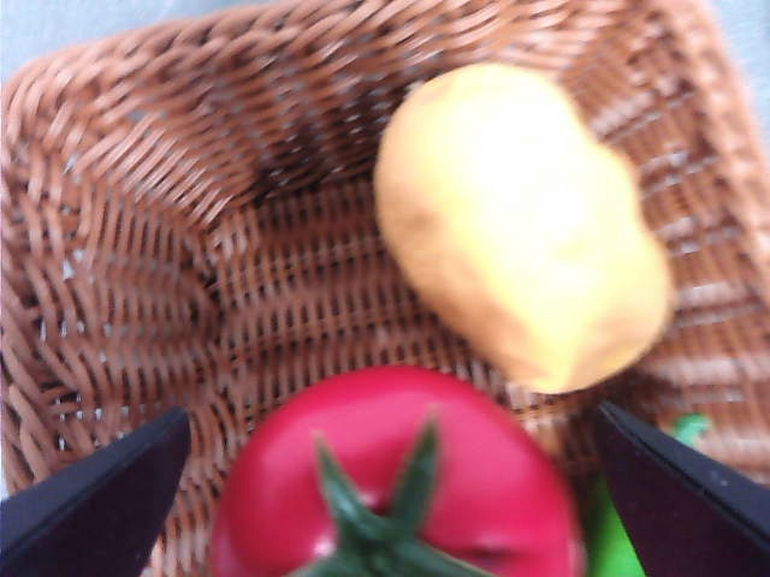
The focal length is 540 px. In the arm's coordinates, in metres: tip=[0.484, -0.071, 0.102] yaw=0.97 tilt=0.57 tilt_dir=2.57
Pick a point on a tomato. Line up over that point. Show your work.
Tomato: pixel (392, 481)
Going straight down, the gripper lands at: (398, 420)
Offset right in the image ≈ -0.002 m
Offset up in the image ≈ -0.012 m
Image right, in the arm's axes = (cos(yaw), sin(yaw)) = (cos(0.97), sin(0.97)) = (0.565, 0.825)
Image up, in the arm's axes = (-sin(yaw), cos(yaw)) = (-0.825, 0.565)
Move = offset right × image right + offset up × image up = -0.002 × (0.565, 0.825) + (-0.012) × (-0.825, 0.565) = (0.009, -0.008) m
New position = tip + move = (0.484, -0.071) + (0.009, -0.008) = (0.493, -0.079) m
Distance to move = √(0.009² + (-0.008)²) = 0.012 m
Lined up before the move (within 0.02 m)? 0.012 < 0.02, so yes
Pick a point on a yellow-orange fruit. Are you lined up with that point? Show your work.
Yellow-orange fruit: pixel (519, 216)
Going straight down, the gripper lands at: (398, 420)
Offset right in the image ≈ 0.030 m
Offset up in the image ≈ 0.048 m
Image right, in the arm's axes = (cos(yaw), sin(yaw)) = (cos(0.97), sin(0.97)) = (0.565, 0.825)
Image up, in the arm's axes = (-sin(yaw), cos(yaw)) = (-0.825, 0.565)
Move = offset right × image right + offset up × image up = 0.030 × (0.565, 0.825) + 0.048 × (-0.825, 0.565) = (-0.023, 0.052) m
New position = tip + move = (0.484, -0.071) + (-0.023, 0.052) = (0.461, -0.019) m
Distance to move = √((-0.023)² + 0.052²) = 0.057 m
Lined up (within 0.02 m)? 0.057 ≥ 0.02, so no
